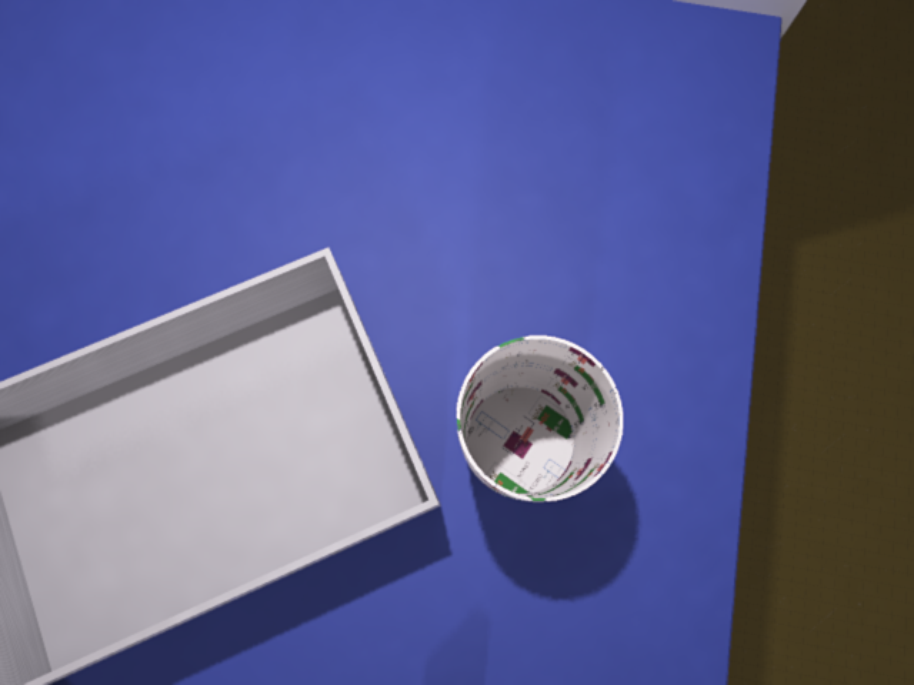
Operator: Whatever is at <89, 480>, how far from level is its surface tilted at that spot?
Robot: 0°
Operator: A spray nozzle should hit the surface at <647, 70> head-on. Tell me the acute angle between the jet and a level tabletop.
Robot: 90°
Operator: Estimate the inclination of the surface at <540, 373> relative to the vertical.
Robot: 4°
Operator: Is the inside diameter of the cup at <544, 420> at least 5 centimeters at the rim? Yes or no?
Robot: yes
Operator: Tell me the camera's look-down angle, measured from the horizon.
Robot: 76°
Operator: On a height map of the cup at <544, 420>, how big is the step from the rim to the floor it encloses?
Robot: 13 centimeters
